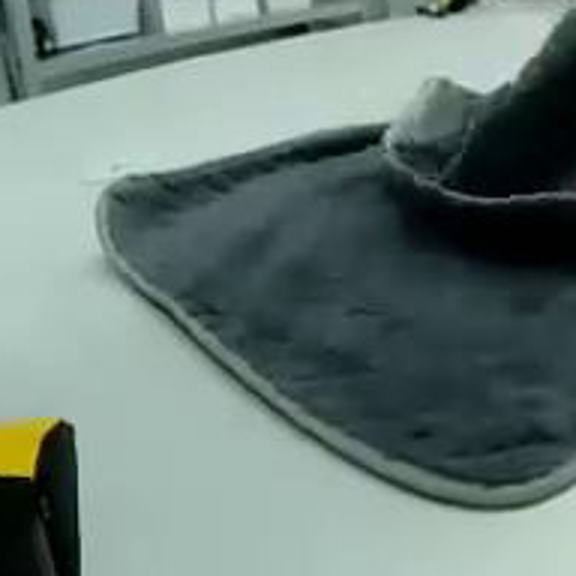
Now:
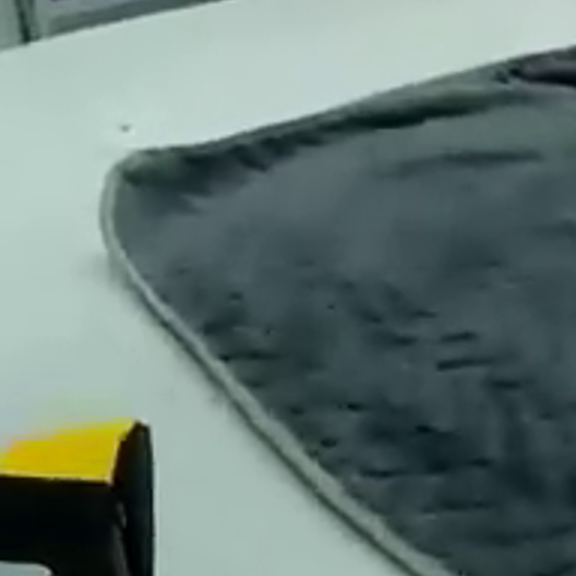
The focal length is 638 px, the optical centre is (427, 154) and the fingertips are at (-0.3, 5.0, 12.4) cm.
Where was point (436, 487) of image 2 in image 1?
[382, 408]
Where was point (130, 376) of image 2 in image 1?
[126, 339]
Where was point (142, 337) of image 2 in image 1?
[135, 313]
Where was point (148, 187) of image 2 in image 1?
[135, 205]
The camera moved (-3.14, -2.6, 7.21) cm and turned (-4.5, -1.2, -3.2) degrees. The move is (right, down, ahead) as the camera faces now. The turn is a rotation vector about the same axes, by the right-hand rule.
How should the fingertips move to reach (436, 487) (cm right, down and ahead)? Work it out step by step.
Same point in image 1: (382, 408)
Lens distortion: too large to triangulate
Depth by eye ≈ 15.4 cm
Right of the camera ≈ 0.2 cm
Down from the camera ≈ 8.9 cm
From the fingertips = (right, down, depth) - fingertips = (0.2, 8.9, 15.4) - (-0.3, 5.0, 12.4) = (0.5, 3.9, 3.0) cm
Between the fingers? no
